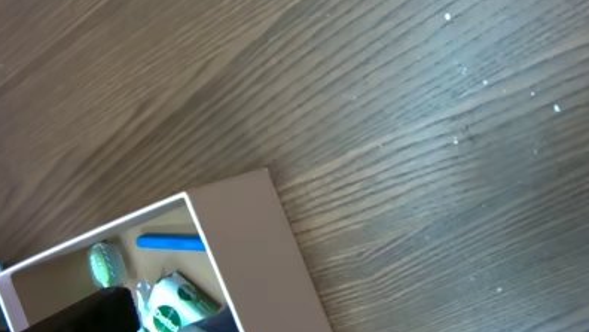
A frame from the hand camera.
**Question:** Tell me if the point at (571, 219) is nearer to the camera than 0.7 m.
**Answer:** yes

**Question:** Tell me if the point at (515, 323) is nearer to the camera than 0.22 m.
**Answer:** no

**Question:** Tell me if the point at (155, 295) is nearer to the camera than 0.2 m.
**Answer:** no

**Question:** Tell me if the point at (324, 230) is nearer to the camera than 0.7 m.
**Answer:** yes

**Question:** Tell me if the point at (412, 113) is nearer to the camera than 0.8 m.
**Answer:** yes

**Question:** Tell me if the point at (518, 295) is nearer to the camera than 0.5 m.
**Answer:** yes

